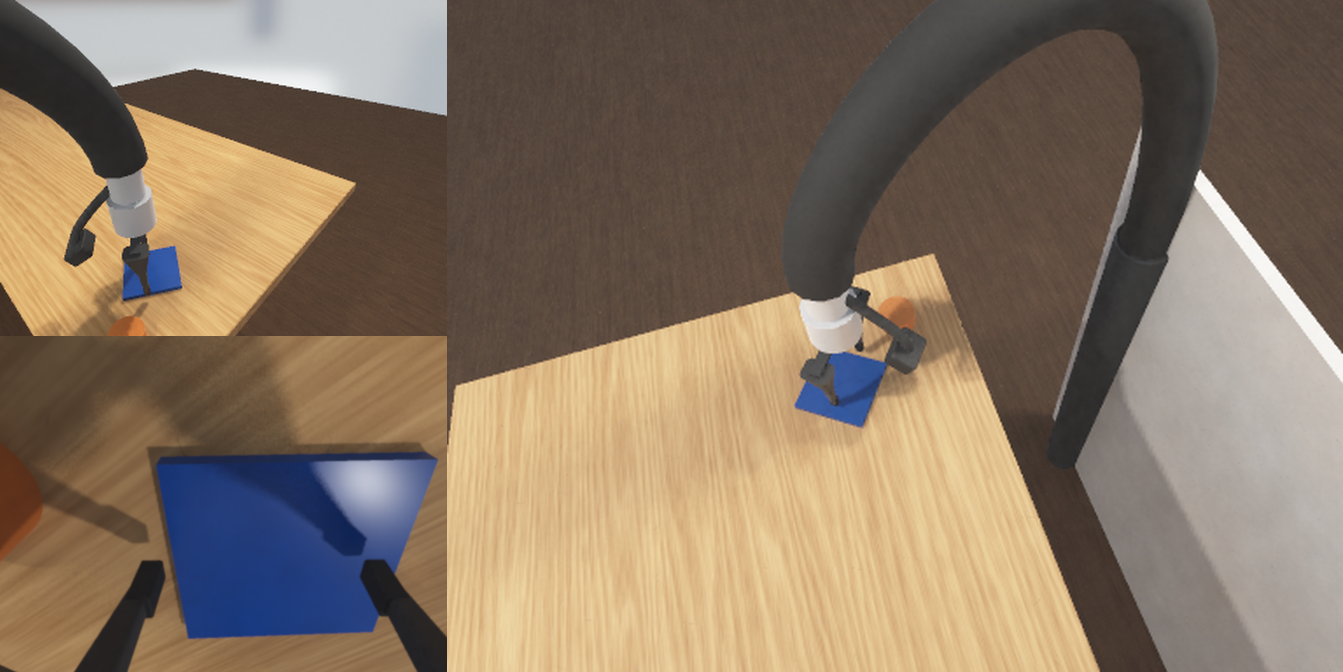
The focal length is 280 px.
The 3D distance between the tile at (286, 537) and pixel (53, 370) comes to 99 millimeters.
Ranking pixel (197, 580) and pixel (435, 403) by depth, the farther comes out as pixel (197, 580).
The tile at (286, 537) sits 114 millimeters from the camera.
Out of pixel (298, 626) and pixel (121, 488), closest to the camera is pixel (121, 488).
